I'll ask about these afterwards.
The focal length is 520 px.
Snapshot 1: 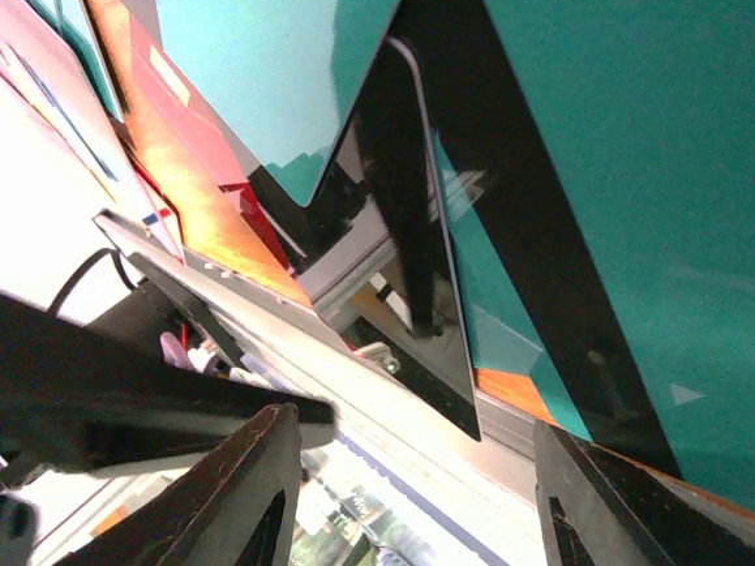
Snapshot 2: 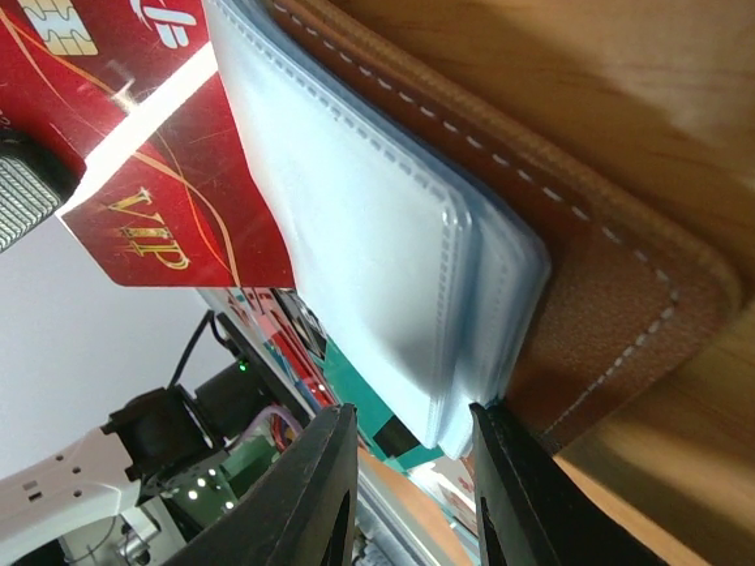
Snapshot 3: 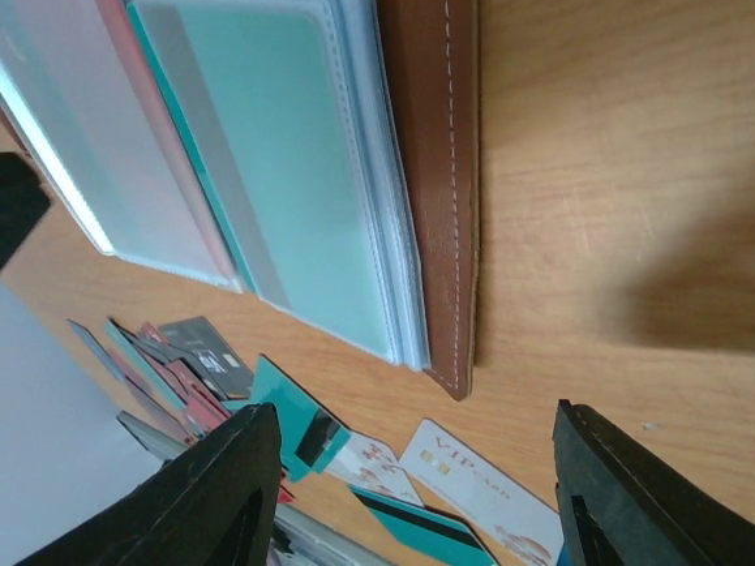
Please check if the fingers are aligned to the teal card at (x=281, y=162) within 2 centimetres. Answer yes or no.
No

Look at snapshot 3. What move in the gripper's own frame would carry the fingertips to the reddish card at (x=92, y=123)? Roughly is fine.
9 centimetres to the left; 4 centimetres up; 7 centimetres forward

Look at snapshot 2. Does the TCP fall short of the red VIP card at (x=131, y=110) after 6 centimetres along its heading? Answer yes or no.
No

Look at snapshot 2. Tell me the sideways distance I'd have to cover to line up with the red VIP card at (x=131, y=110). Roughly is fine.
5 centimetres to the left

